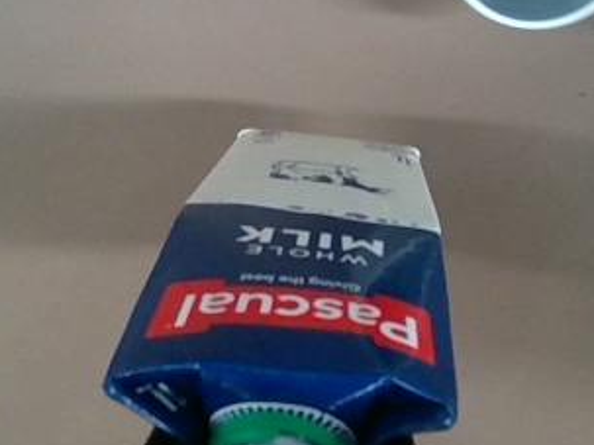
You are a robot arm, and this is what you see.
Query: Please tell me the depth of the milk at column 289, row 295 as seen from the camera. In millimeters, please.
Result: 156 mm
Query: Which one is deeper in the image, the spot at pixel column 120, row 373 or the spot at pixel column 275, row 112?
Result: the spot at pixel column 275, row 112
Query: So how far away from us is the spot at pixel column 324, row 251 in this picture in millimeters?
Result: 171 mm
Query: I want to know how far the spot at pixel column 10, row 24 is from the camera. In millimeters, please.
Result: 390 mm
